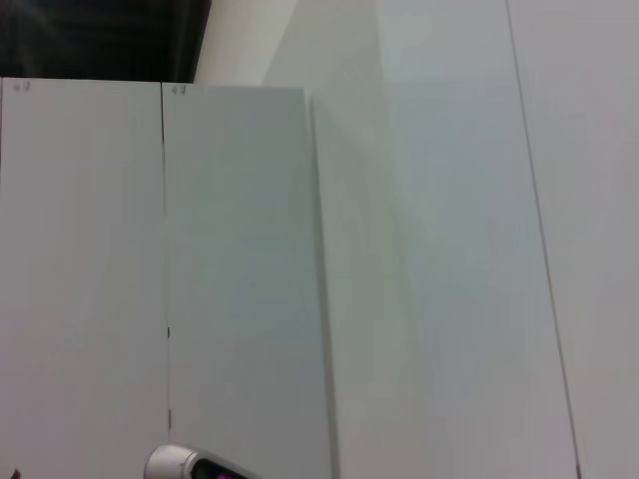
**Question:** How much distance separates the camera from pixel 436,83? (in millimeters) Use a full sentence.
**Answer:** Pixel 436,83 has a depth from the camera of 942mm.

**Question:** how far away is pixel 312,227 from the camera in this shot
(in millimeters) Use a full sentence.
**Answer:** From where the picture was taken, pixel 312,227 is about 1552mm away.

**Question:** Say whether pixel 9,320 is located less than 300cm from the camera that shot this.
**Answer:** Yes.

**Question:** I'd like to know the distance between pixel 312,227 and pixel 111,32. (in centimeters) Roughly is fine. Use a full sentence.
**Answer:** The actual distance between pixel 312,227 and pixel 111,32 is close to 403cm.

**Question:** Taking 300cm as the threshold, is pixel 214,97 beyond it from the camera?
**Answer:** No.

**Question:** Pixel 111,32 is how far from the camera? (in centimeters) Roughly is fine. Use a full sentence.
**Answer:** Seen from the camera, pixel 111,32 lies at a depth of 484cm.

